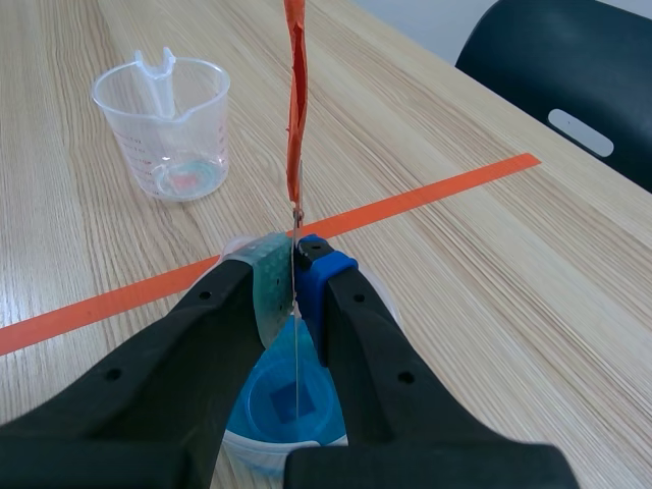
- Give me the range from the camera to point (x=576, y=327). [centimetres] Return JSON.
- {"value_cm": 27.0}
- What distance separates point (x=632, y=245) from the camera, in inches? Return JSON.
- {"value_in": 12.9}
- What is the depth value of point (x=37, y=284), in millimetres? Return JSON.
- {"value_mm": 266}
